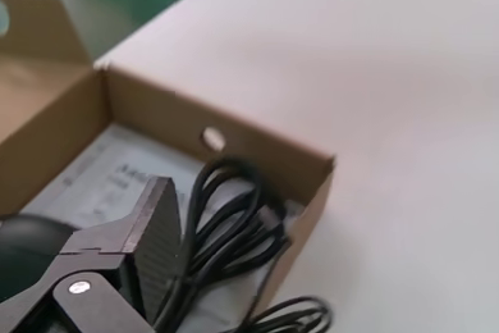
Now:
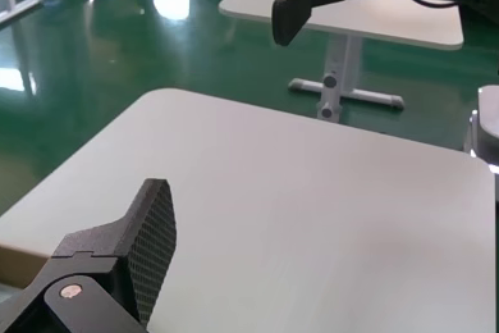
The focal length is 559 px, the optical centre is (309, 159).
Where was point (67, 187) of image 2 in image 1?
[210, 15]
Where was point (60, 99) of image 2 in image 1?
out of view
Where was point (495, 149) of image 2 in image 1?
out of view
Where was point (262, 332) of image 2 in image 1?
[494, 263]
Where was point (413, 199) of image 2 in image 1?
out of view
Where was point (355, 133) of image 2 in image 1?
out of view
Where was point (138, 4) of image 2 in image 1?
out of view
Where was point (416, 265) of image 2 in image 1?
out of view
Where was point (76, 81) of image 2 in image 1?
out of view
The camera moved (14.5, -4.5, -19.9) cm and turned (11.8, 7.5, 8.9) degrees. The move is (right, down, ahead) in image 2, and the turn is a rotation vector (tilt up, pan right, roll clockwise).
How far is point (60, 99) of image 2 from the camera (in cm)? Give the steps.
Match in image 1: out of view, so can't triangulate
Depth ≈ 242.6 cm
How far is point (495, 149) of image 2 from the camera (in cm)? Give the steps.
Match in image 1: out of view, so can't triangulate
Depth ≈ 189.4 cm
